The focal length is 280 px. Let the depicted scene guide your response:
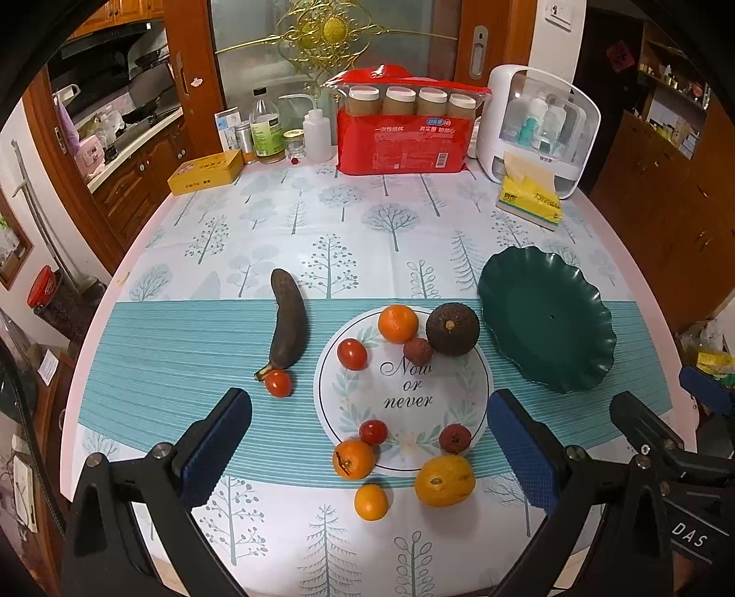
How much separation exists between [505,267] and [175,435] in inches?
19.36

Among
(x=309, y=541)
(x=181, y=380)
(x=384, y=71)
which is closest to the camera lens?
(x=309, y=541)

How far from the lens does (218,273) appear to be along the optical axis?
388 mm

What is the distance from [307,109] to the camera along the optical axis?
52.2 cm

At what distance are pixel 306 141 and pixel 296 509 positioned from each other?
663mm

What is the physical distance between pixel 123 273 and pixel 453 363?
59.3 cm

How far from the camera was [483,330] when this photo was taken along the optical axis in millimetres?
335

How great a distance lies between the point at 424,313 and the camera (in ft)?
1.149

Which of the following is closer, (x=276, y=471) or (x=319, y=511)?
(x=319, y=511)

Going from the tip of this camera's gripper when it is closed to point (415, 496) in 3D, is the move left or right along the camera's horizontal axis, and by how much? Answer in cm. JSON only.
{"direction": "right", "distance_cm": 4.9}

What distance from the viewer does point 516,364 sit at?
0.281 meters

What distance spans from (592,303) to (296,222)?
1.657ft

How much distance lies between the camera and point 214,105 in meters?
0.508

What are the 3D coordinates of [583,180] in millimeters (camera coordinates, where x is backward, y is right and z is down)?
(-1943, 2154, -1294)

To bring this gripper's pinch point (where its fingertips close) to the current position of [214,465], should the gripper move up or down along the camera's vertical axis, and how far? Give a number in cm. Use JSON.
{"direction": "down", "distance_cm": 1.7}

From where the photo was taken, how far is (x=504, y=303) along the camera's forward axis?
1.157 ft

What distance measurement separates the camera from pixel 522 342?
31.9cm

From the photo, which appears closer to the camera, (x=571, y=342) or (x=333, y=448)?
(x=333, y=448)

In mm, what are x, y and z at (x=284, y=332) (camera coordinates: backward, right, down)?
(-302, -89, 23)

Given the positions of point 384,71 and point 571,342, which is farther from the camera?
point 384,71

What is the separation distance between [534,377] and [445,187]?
1.355 feet

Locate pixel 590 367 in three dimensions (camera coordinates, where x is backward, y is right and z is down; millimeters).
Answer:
(-285, 300, 76)

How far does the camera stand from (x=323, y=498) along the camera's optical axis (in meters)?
0.228

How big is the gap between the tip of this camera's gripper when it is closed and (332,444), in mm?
166

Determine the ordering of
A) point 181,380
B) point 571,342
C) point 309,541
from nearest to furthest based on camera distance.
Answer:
point 309,541
point 181,380
point 571,342

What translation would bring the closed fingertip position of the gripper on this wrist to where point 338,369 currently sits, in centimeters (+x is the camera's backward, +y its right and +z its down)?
(-17.7, -3.0, 3.0)

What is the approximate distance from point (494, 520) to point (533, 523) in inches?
2.02
